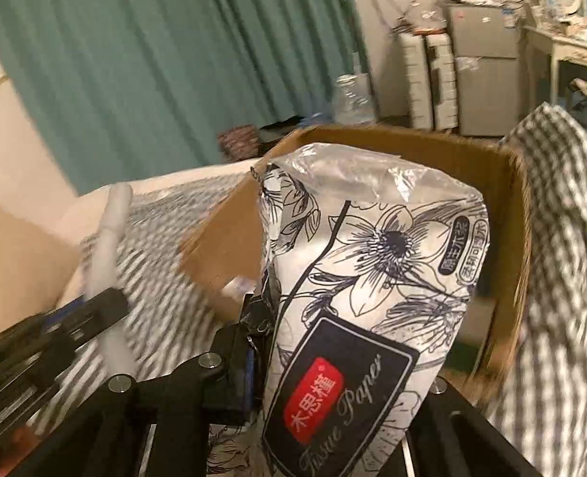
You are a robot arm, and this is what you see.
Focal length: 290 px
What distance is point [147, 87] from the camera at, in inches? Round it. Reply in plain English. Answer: From the viewpoint of this photo, point [147, 87] is 45 in away.
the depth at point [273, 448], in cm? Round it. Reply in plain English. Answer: Measured from the camera, point [273, 448] is 7 cm away.
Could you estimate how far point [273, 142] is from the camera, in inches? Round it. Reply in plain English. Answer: In this image, the depth of point [273, 142] is roughly 75 in.
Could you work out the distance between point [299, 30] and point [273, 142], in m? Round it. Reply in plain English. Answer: Point [273, 142] lies at a distance from point [299, 30] of about 0.84 m.
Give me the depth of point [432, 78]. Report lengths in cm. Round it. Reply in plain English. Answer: From the lens, point [432, 78] is about 129 cm away.
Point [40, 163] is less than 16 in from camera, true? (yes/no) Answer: No.
